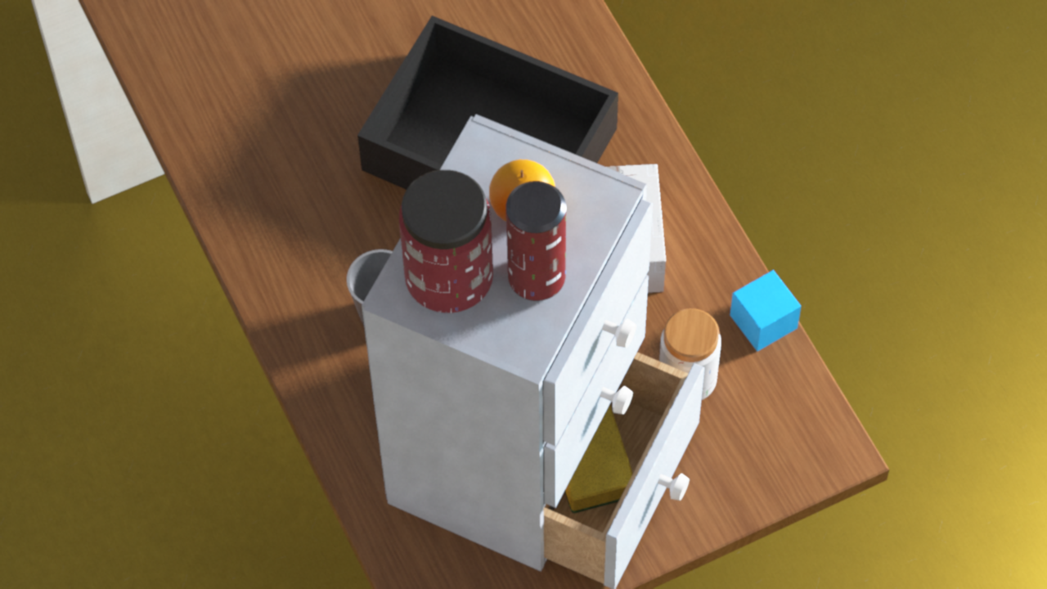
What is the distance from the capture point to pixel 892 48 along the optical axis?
4291 mm

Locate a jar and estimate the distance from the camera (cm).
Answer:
(692,344), 290.5 cm

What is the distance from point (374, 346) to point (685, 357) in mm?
417

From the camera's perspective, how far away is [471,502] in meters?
2.834

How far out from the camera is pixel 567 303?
2564 millimetres

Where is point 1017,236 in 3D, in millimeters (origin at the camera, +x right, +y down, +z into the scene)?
(730, -85, 4131)

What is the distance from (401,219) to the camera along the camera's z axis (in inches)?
97.52

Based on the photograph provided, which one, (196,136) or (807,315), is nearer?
(196,136)

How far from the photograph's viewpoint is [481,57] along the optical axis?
315.7cm

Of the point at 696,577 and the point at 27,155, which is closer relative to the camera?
the point at 696,577

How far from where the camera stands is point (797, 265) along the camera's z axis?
4112 millimetres

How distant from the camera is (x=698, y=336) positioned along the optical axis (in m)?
2.909

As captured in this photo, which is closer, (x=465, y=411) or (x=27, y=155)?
(x=465, y=411)

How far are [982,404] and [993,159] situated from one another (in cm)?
41.1

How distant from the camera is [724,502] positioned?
2.939 metres

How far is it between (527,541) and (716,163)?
144.7 centimetres

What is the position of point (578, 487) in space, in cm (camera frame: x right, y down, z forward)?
(5.7, 20.0, 289.8)

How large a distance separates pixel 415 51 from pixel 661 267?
379 millimetres
